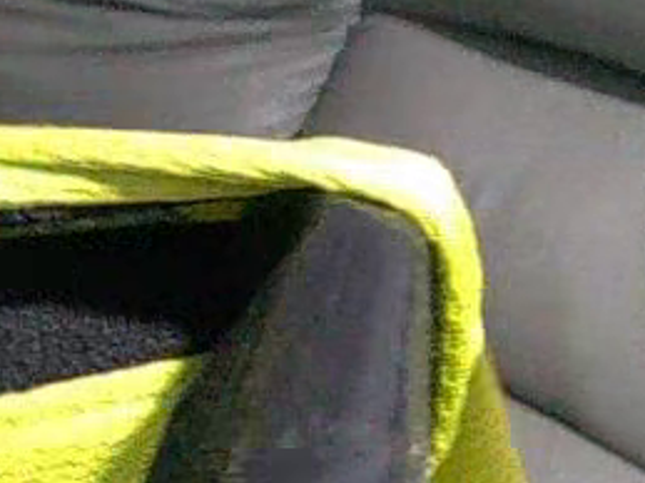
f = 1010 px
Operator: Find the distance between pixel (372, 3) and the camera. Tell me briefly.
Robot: Close to 33.5 inches.
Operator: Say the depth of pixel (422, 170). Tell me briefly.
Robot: Approximately 3.7 inches.
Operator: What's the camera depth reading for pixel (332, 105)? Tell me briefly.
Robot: 33.0 inches.
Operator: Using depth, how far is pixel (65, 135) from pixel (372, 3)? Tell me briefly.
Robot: Close to 31.1 inches.
